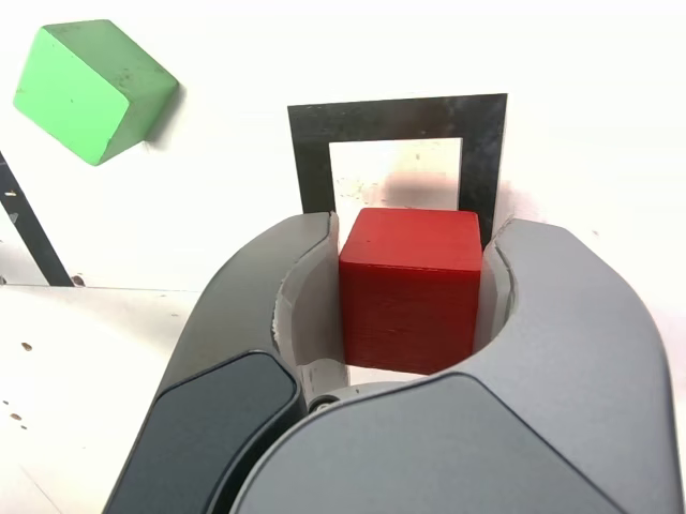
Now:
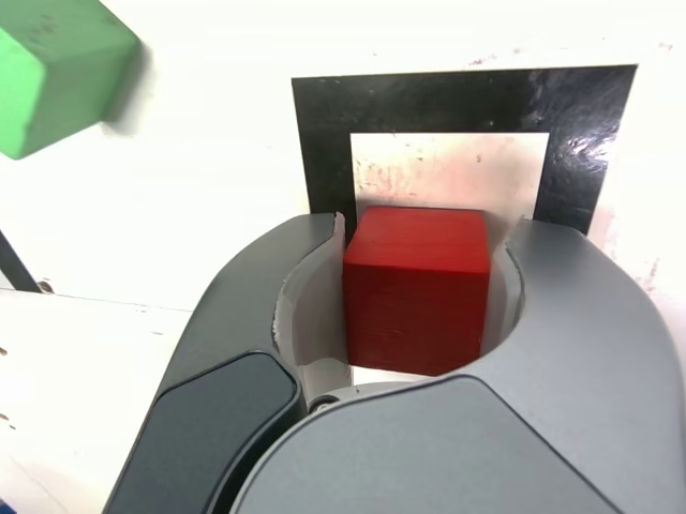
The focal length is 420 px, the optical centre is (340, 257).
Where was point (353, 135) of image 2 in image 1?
[331, 144]
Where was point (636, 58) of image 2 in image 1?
[507, 89]
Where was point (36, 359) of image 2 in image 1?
[59, 352]
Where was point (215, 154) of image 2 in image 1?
[231, 162]
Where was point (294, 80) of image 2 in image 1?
[289, 107]
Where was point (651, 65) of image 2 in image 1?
[516, 94]
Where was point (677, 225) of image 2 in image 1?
[551, 196]
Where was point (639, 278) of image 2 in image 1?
hidden
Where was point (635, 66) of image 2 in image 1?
[507, 94]
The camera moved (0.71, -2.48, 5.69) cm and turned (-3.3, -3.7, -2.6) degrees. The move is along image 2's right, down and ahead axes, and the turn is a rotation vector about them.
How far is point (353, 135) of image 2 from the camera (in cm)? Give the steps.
Match in image 1: (331, 144)
Lens distortion: small
Corrected for the turn = (331, 144) rotated by (3.3, 3.7, 2.6) degrees = (364, 118)
Disparity in y = 118 - 135 = -17 px
Pixels from centre = 118 - 257 = -139 px
Depth = (focal length * move down - pixels from centre * move ahead) / disparity = (420 * (-2.48) - (-139) * 5.69) / (-17) = (-1041.6 - (-790.91)) / (-17) = -250.69 / (-17) = 14.7 cm
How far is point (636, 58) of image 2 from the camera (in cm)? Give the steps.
Match in image 1: (507, 89)
Lens distortion: small
Corrected for the turn = (507, 89) rotated by (3.3, 3.7, 2.6) degrees = (553, 64)
Disparity in x = 553 - 636 = -83 px
Pixels from centre = 553 - 340 = 213 px
Depth = (focal length * move right - pixels from centre * move ahead) / disparity = (420 * 0.71 - 213 * 5.69) / (-83) = (298.2 - 1211.97) / (-83) = -913.77 / (-83) = 11.0 cm
